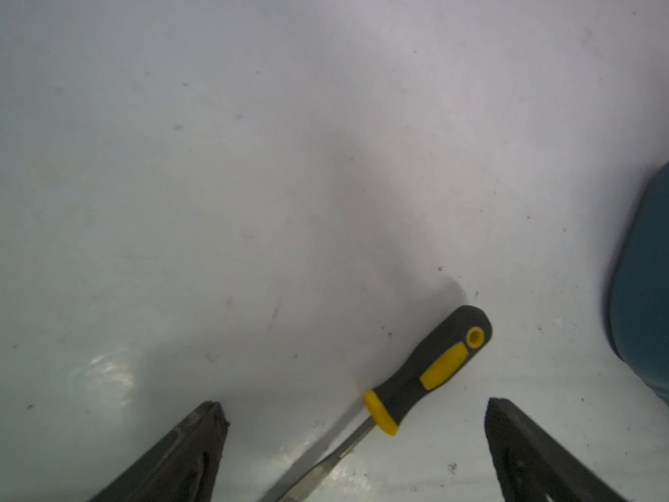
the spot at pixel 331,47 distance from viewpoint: 108 mm
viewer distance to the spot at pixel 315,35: 106 mm
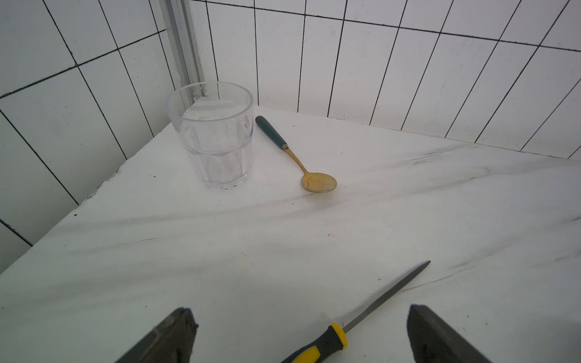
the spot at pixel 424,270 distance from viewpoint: 211 mm
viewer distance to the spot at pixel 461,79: 347 mm
